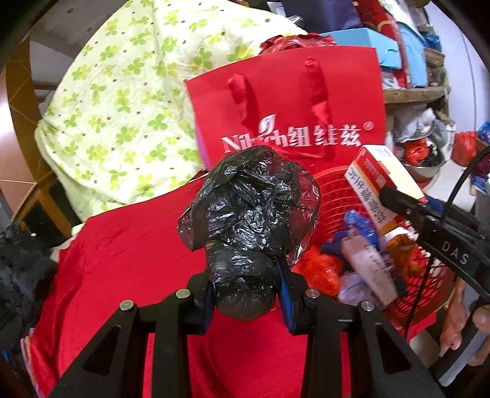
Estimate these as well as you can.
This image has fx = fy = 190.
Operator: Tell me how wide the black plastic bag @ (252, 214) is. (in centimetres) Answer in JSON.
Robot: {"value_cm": 8}
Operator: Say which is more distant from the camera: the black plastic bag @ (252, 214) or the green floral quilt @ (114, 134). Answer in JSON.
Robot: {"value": "green floral quilt"}
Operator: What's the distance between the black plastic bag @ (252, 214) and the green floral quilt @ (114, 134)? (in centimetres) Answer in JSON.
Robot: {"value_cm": 103}
